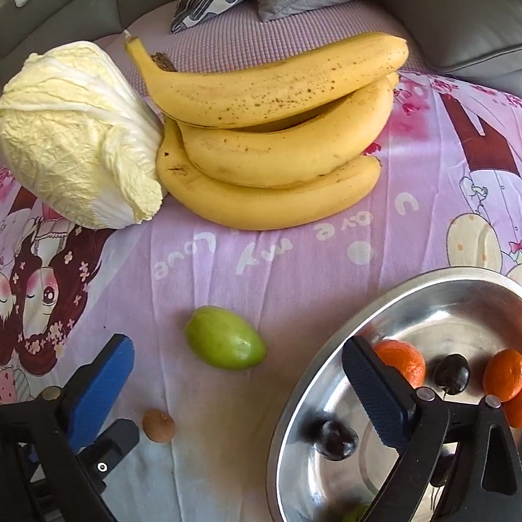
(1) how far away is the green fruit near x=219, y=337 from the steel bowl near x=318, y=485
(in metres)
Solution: 0.129
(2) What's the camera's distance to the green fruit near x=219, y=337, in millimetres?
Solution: 159
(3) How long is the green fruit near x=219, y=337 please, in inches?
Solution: 2.0
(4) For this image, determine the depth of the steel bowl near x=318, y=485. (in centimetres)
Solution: 13.2
